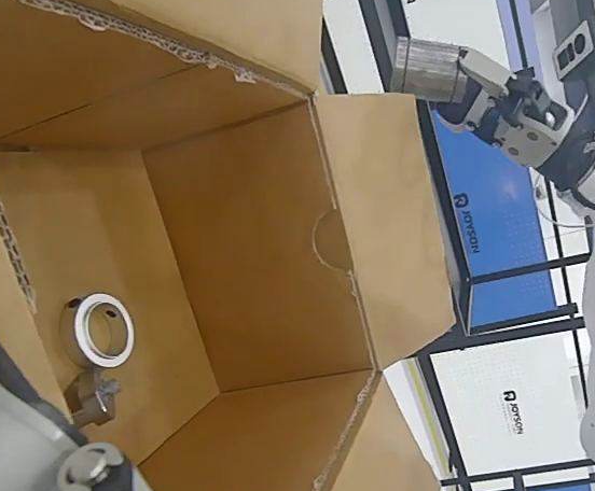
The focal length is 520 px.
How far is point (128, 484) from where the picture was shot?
8.4cm

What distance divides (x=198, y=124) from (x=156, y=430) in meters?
0.227

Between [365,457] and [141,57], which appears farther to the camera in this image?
[365,457]

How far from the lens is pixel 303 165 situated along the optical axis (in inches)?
16.54

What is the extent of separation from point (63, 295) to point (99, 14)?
20.0cm

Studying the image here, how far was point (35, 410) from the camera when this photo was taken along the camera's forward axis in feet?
0.296

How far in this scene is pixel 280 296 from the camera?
1.436 ft

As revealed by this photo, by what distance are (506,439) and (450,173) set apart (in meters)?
1.949

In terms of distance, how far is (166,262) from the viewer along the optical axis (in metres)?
0.458

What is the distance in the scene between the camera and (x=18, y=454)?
8.5 centimetres

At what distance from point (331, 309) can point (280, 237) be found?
7.1 centimetres

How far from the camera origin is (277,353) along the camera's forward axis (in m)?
0.448

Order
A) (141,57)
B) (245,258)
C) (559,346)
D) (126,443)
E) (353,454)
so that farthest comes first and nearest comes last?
1. (559,346)
2. (245,258)
3. (126,443)
4. (353,454)
5. (141,57)

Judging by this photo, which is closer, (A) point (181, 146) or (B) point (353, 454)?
(B) point (353, 454)

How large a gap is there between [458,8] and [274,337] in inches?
112.44

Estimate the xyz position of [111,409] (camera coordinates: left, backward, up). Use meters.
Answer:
(0.116, -0.333, -0.102)

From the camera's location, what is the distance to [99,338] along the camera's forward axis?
37.0 cm

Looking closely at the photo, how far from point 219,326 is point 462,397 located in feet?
10.939

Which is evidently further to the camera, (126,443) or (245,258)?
(245,258)

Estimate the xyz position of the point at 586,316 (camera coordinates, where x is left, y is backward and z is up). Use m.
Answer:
(-0.321, -0.528, -0.075)

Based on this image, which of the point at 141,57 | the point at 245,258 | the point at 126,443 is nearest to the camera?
the point at 141,57

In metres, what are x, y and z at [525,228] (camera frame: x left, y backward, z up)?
(-1.395, -3.049, 0.119)

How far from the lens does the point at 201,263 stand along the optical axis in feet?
1.509
